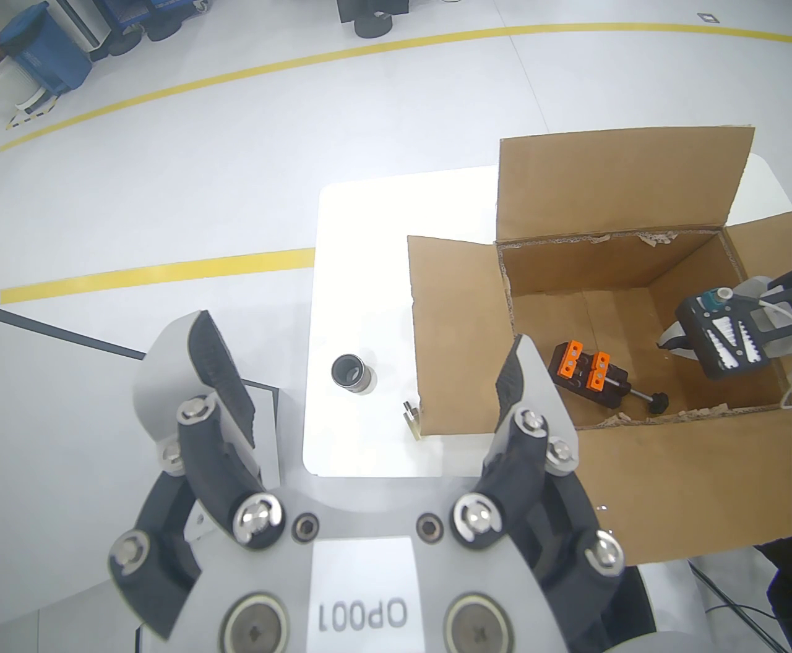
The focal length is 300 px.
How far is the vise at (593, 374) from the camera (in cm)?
43.7
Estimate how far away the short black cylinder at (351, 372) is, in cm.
43.6
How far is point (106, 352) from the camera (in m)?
0.46
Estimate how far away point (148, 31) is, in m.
2.30
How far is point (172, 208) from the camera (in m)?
1.52
